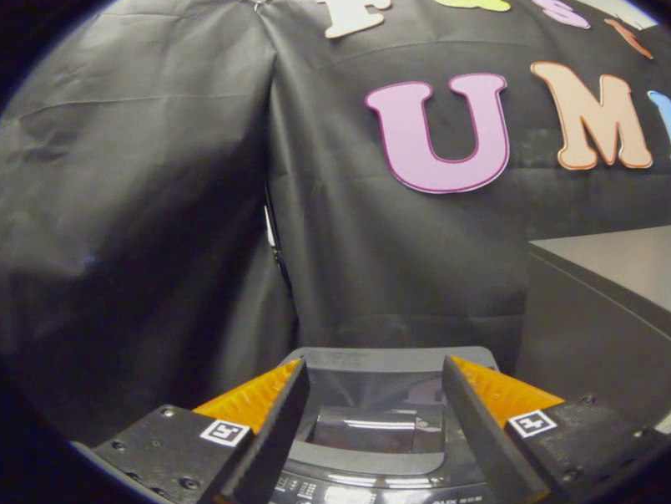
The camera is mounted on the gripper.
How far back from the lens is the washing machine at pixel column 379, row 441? approx. 0.301 metres
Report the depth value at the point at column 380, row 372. approx. 0.383 metres
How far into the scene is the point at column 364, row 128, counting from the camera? approx. 0.489 metres
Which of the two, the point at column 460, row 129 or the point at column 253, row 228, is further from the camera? the point at column 253, row 228
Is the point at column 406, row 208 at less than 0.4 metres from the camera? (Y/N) N
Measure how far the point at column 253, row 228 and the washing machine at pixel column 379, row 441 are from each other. approx. 0.491 metres
